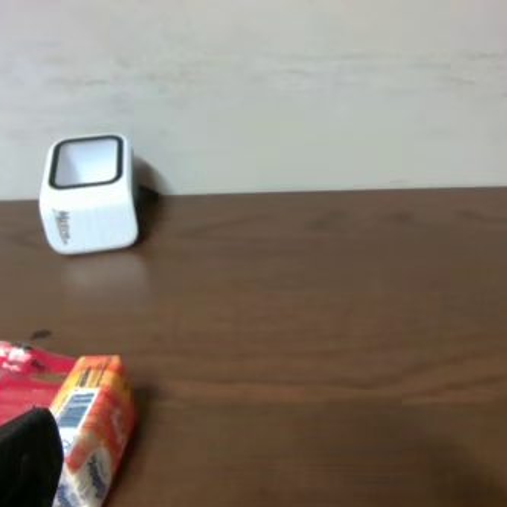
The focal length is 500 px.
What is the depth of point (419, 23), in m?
0.502
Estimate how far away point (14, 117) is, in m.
0.568
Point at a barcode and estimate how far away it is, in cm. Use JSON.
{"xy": [79, 402], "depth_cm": 25.3}
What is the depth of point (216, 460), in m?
0.280
